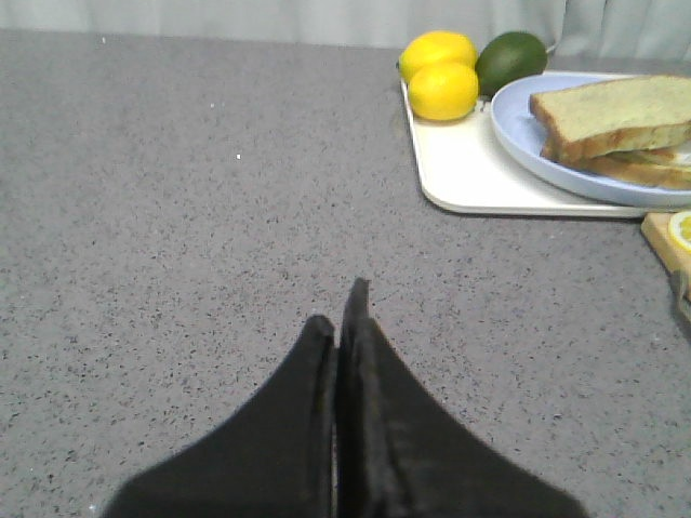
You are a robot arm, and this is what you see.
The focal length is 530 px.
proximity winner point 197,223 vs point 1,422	Point 1,422
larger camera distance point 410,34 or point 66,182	Point 410,34
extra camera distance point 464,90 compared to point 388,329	0.165 m
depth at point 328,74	0.624 m
